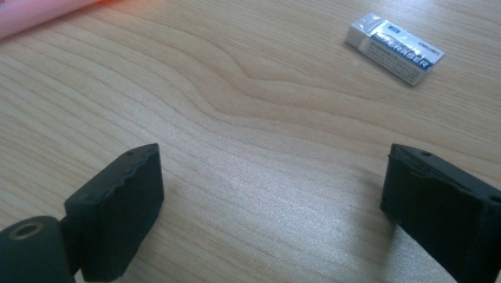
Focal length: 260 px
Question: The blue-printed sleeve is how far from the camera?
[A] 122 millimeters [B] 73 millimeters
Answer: [A]

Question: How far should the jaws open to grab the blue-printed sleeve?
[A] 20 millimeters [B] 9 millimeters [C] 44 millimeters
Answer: [A]

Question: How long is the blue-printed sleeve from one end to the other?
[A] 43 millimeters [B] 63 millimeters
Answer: [A]

